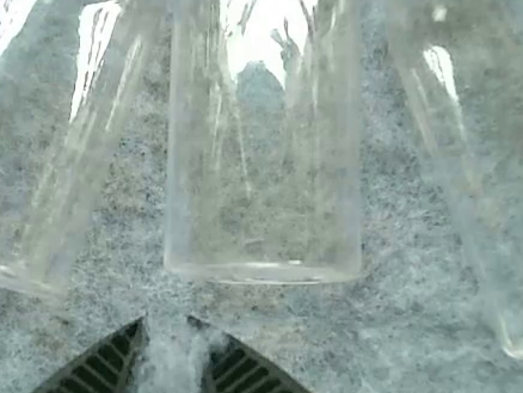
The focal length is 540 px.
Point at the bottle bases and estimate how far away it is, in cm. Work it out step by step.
Location: (259, 255)
Edges: (170, 125), (358, 125)
Span in pixels = 358 - 170 = 188 px
Real span ~ 4.8 cm
Depth = focal length * real span / span in pixels = 540 * 4.8 / 188 = 13.8 cm
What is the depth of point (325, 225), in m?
0.134
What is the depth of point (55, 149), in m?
0.139
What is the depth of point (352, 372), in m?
0.131
